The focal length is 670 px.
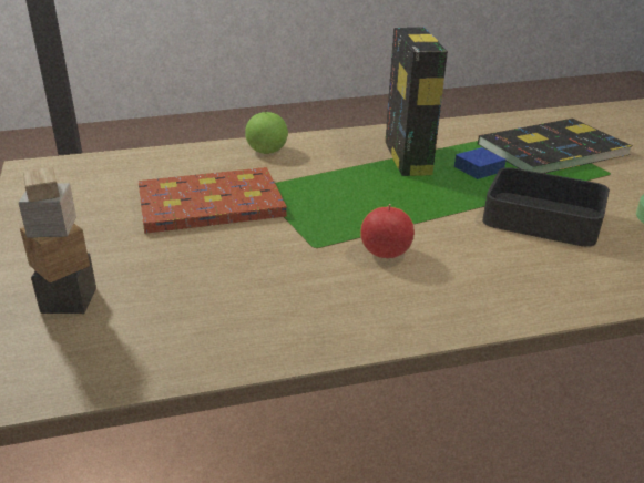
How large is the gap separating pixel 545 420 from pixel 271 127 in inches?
49.86

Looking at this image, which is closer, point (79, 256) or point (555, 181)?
point (79, 256)

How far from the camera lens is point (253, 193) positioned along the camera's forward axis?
1105 mm

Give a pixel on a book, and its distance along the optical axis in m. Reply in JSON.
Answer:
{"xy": [553, 145], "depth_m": 1.292}

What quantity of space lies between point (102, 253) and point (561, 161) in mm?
809

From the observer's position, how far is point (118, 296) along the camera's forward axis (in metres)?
0.881

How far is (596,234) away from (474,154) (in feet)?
0.982

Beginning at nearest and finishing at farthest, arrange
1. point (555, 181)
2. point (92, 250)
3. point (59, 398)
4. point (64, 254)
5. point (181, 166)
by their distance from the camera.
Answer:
1. point (59, 398)
2. point (64, 254)
3. point (92, 250)
4. point (555, 181)
5. point (181, 166)

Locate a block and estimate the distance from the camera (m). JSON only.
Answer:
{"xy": [40, 184], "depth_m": 0.756}

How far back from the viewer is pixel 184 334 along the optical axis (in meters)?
0.817

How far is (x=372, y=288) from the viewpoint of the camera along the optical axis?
91.0 cm

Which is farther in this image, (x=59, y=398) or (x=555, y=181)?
(x=555, y=181)

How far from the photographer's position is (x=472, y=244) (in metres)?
1.016

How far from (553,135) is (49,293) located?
975 millimetres

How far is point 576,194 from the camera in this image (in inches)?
43.68

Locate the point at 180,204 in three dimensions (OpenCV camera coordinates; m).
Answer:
(-0.226, -0.059, 1.067)

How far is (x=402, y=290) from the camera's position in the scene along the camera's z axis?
2.977 feet

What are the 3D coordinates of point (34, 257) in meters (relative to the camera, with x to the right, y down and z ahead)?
(-0.351, 0.019, 0.806)

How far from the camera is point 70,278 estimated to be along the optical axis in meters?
0.817
